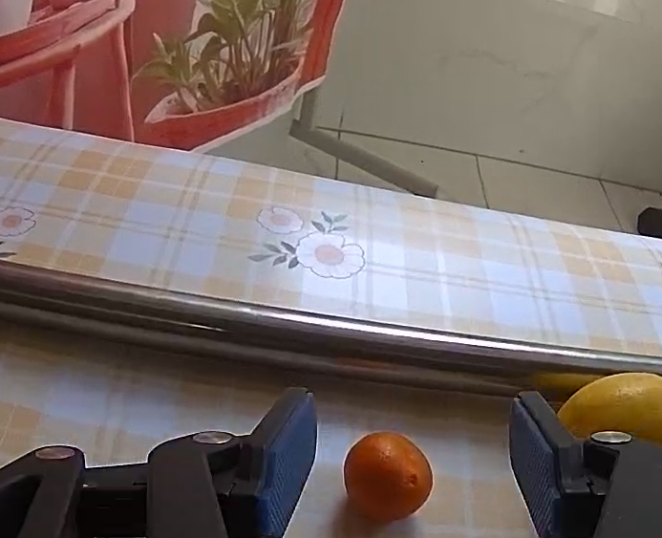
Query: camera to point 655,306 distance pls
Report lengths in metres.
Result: roughly 0.417 metres
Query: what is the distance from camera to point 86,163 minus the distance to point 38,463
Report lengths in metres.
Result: roughly 0.339 metres
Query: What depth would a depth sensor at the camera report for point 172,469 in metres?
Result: roughly 0.095 metres
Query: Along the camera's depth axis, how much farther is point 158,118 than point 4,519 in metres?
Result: roughly 0.823 metres
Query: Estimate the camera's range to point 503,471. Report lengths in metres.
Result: roughly 0.304 metres
